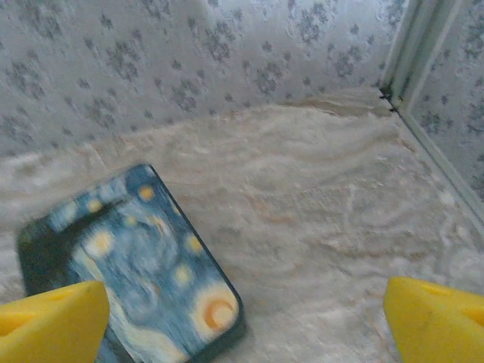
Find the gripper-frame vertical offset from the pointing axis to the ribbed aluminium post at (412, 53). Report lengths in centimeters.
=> up 5.4
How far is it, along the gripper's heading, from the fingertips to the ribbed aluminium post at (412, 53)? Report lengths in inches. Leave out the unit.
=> 14.7
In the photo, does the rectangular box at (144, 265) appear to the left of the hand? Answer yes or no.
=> yes
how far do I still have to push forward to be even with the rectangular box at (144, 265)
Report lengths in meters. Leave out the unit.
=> 0.103
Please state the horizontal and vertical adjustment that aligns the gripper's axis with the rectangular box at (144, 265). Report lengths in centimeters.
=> left 7.6; down 8.1
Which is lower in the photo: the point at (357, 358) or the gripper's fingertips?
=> the point at (357, 358)
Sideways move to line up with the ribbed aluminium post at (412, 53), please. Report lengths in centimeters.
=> right 23.2
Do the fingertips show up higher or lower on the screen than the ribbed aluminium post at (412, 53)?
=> lower
